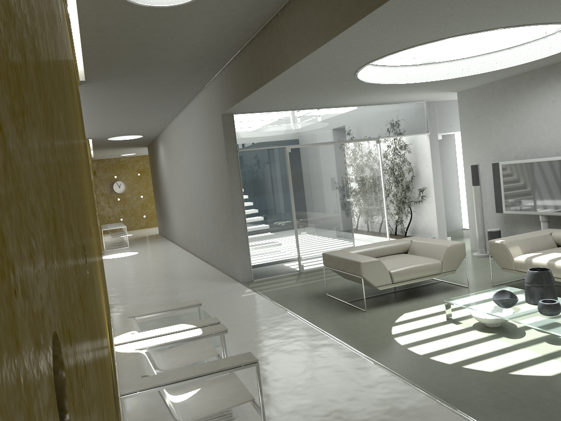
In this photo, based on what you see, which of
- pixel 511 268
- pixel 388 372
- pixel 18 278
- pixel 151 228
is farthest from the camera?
pixel 151 228

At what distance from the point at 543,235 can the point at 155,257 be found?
8737mm

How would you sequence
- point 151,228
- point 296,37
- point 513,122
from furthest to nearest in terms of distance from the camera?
1. point 151,228
2. point 513,122
3. point 296,37

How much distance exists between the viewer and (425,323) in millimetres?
4865

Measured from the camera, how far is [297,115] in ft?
26.6

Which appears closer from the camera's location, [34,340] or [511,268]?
[34,340]

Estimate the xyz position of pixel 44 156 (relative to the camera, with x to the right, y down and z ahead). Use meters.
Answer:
(-0.29, -0.07, 0.60)

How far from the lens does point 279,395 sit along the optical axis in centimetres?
364

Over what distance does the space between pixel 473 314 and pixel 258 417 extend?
2461mm

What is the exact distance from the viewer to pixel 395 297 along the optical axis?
5.95 metres

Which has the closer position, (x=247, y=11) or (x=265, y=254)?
(x=247, y=11)

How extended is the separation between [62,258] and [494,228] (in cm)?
810

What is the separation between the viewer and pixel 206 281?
827 cm

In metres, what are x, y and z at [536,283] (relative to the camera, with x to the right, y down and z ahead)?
(2.30, 0.65, 4.38)

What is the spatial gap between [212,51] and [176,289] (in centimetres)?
381

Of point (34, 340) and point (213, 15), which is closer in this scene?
point (34, 340)

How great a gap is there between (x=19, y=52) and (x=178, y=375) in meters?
2.26

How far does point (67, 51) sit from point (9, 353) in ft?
9.27

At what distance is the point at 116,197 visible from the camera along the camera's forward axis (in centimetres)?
2144

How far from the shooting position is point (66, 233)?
2.55ft

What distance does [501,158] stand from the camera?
7512 mm

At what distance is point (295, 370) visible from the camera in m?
4.08

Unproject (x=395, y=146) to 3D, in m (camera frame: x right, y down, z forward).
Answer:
(2.27, -1.27, 9.58)
